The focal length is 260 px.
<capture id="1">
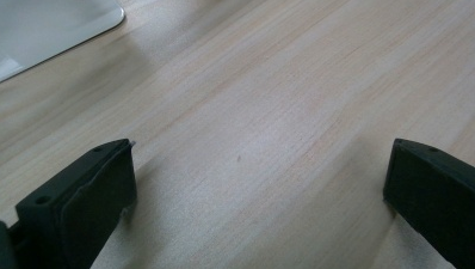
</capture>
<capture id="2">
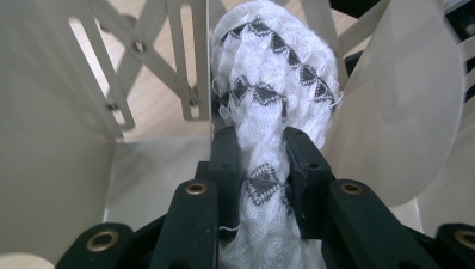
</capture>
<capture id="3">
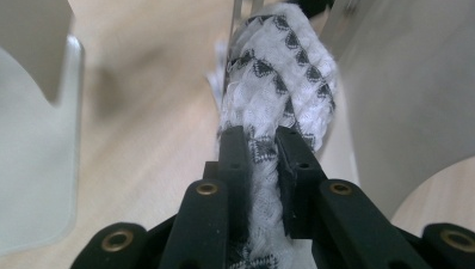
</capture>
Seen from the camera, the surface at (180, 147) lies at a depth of 0.153 m.
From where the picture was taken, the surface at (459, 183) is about 0.165 m away.
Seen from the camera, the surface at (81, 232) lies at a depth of 0.125 m.
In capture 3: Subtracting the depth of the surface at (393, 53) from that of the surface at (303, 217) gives -0.062 m.
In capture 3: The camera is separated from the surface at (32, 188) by 0.131 m.
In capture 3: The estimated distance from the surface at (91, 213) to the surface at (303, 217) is 0.108 m.
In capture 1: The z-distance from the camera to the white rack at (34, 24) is 0.134 m.
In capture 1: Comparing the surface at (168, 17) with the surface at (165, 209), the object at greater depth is the surface at (168, 17).
